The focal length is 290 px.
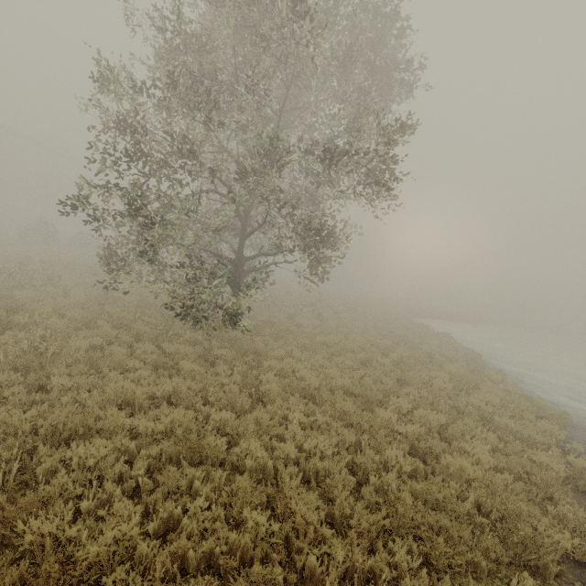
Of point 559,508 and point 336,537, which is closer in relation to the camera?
point 336,537

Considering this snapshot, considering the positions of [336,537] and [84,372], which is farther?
[84,372]

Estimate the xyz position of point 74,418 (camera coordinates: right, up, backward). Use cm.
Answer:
(-388, -224, -521)

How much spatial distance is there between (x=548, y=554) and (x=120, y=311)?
1436 centimetres

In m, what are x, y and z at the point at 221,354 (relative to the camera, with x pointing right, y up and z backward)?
(-2.57, -2.21, -10.49)

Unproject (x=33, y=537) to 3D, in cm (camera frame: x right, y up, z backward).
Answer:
(-279, -263, -315)

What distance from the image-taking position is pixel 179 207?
28.6ft

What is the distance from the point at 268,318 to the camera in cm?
1759

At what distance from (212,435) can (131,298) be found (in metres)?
12.1

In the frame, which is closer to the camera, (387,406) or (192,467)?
(192,467)

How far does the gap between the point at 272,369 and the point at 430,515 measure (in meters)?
5.56

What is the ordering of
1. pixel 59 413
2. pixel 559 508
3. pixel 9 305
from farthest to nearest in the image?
pixel 9 305, pixel 559 508, pixel 59 413

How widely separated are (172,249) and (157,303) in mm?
8536

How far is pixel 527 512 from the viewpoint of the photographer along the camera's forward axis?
16.4ft

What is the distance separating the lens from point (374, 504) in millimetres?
5000

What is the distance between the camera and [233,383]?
27.5ft

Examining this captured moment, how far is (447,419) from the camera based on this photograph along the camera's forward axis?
8.15 meters

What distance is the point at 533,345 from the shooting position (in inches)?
1318

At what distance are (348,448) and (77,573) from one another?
16.9 ft

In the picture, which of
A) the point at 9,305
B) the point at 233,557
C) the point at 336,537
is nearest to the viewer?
the point at 233,557

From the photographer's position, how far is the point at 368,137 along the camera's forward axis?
43.5 feet

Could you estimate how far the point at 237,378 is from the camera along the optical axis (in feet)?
27.7
